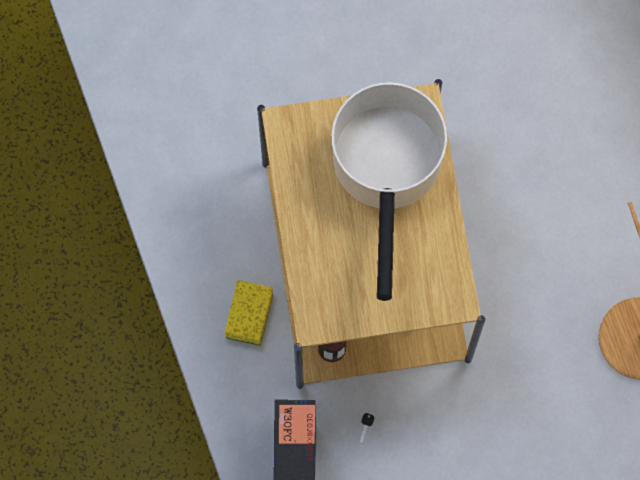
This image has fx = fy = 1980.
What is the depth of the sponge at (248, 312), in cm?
318.8
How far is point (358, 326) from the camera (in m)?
2.932
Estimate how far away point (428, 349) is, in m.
3.193
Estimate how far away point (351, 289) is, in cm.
294.7
